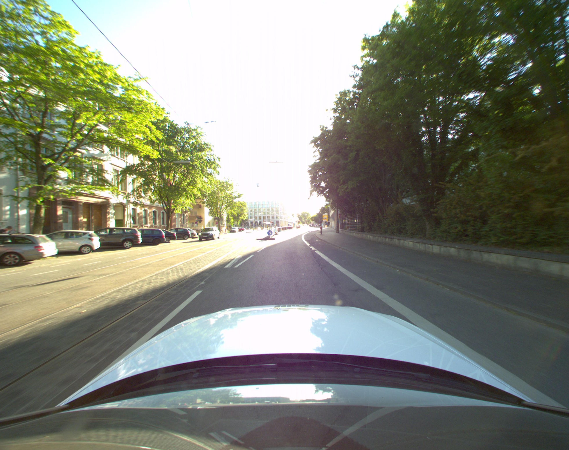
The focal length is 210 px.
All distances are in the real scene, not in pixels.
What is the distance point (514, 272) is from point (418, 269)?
2.20 meters

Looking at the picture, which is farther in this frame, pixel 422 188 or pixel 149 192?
pixel 149 192

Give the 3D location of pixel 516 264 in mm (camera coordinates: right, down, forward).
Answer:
(6482, 1143, 6047)

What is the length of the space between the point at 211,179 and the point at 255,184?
11500mm

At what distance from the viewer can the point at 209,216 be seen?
188 ft

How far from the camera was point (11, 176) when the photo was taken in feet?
47.0

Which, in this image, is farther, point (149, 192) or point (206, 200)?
point (206, 200)

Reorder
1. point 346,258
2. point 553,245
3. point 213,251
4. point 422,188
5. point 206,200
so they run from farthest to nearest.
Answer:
point 206,200
point 213,251
point 422,188
point 346,258
point 553,245

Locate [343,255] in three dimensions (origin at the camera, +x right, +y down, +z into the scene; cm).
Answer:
(281, 160, 1085)

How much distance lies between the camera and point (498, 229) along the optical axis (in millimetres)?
7040

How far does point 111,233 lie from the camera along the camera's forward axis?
16.6 metres

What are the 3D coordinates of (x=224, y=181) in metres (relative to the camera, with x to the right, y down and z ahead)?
(-15.56, -9.95, 51.34)

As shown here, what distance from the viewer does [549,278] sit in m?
5.07

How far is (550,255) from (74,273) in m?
14.8

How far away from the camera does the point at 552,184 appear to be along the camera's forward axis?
5631 millimetres

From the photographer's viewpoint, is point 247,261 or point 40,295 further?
point 247,261

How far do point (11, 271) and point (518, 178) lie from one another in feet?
63.8

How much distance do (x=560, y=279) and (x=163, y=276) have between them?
10373 millimetres

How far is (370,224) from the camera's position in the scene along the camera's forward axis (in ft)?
68.1

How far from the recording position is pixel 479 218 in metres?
9.07

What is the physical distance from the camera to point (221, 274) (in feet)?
21.7

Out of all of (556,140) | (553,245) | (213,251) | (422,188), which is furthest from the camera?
(213,251)

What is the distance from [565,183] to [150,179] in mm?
28494
